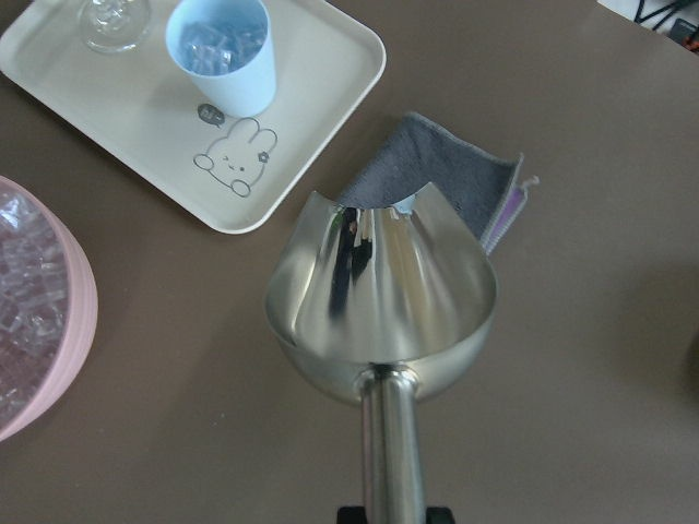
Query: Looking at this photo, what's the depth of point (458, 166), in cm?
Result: 41.7
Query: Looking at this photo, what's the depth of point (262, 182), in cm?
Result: 42.9
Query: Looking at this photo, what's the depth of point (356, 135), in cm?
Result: 43.5
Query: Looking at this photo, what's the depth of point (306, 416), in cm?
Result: 39.0
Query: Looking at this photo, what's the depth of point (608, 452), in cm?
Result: 37.5
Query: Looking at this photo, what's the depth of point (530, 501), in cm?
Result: 37.0
